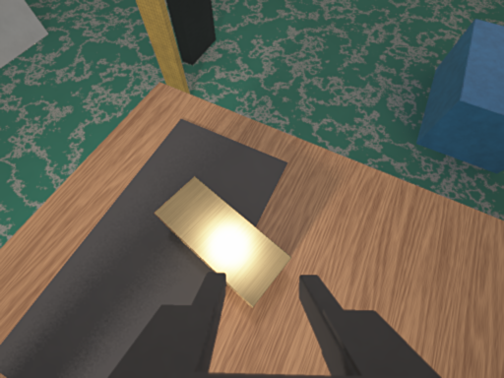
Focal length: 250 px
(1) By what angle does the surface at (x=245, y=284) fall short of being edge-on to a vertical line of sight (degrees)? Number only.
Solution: 90
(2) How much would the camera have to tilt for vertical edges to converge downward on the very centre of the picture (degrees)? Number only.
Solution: 26
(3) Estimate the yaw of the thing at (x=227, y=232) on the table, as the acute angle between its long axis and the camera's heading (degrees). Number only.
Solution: 51
